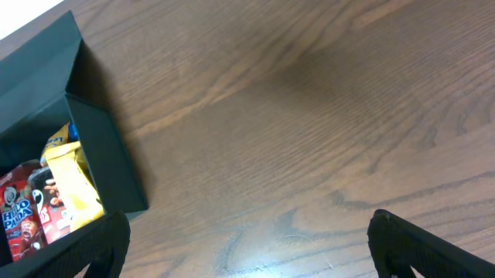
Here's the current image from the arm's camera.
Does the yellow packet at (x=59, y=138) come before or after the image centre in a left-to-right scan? Before.
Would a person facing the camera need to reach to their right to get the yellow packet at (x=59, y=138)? Yes.
